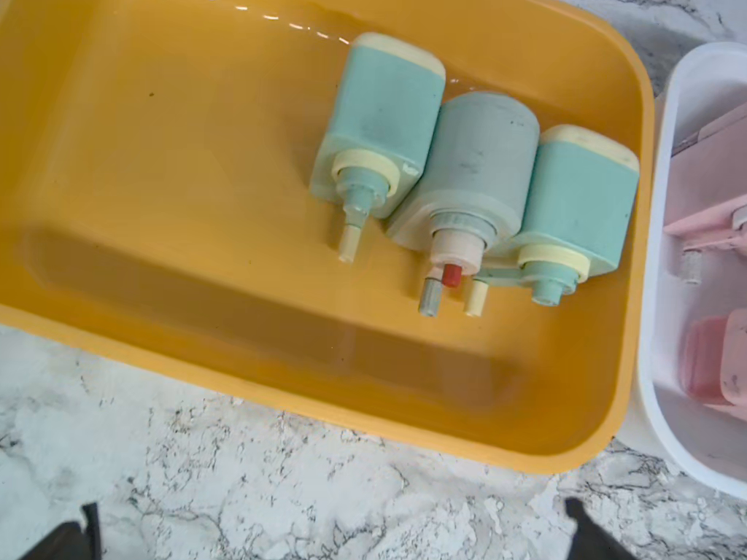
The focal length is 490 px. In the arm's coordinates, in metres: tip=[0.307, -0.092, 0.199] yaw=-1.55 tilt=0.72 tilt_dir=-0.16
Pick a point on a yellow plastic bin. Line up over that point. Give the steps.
Yellow plastic bin: pixel (116, 216)
Going straight down, the gripper lands at: (265, 446)
Offset right in the picture ≈ -0.092 m
Offset up in the picture ≈ 0.123 m
Picture right, in the arm's axes = (cos(yaw), sin(yaw)) = (cos(-1.55), sin(-1.55)) = (0.021, -1.000)
Picture up, in the arm's axes = (-sin(yaw), cos(yaw)) = (1.000, 0.021)
Move = offset right * picture right + offset up * picture up = -0.092 * (0.021, -1.000) + 0.123 * (1.000, 0.021) = (0.121, 0.095) m
New position = tip + move = (0.307, -0.092) + (0.121, 0.095) = (0.428, 0.003) m
Distance to move = sqrt(0.121^2 + 0.095^2) = 0.154 m
Lined up to begin with (within 0.02 m)? 0.154 >= 0.02, so no
